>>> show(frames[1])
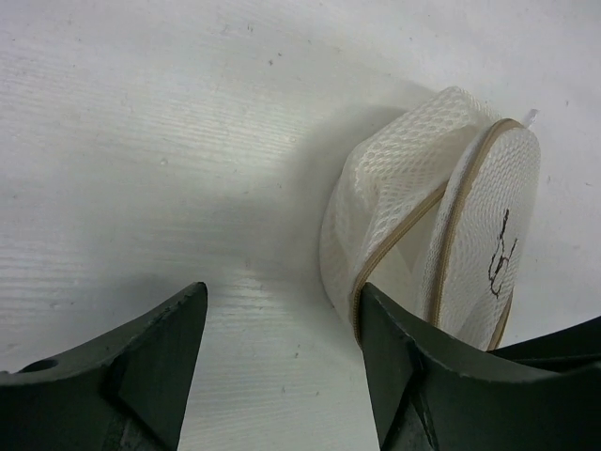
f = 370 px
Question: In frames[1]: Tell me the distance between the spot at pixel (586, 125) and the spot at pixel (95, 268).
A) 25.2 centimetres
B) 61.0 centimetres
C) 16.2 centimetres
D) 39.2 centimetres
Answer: D

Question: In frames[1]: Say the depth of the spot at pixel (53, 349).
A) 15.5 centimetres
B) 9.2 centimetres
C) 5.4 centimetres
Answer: A

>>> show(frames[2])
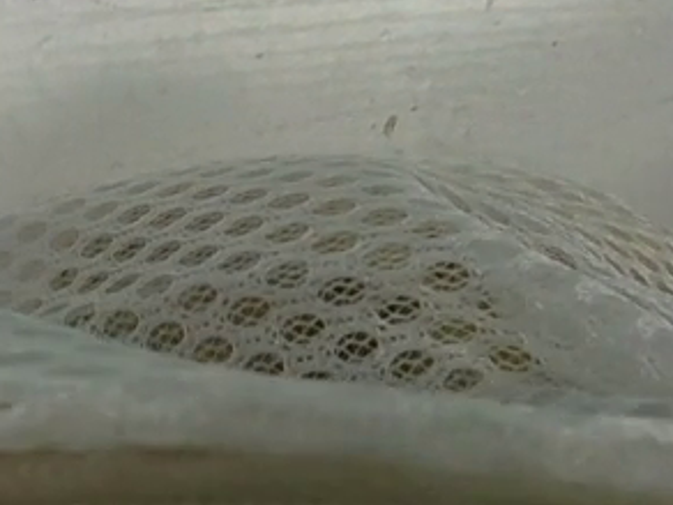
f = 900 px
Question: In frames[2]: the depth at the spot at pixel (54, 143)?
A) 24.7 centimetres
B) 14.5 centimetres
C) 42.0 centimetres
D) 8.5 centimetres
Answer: B

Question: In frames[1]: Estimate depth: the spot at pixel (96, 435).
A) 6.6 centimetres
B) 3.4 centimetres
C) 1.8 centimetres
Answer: A

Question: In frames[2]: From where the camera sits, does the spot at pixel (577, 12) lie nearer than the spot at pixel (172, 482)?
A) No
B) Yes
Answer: A

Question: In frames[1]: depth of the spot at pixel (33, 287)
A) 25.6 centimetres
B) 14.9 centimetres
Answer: B

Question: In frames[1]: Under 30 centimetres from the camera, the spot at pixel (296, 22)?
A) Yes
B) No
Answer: A

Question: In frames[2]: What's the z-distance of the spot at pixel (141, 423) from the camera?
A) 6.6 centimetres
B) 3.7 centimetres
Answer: A

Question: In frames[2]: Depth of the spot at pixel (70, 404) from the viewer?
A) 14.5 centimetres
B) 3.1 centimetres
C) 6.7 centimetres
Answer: C

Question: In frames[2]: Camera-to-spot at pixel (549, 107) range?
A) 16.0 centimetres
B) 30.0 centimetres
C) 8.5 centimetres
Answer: A

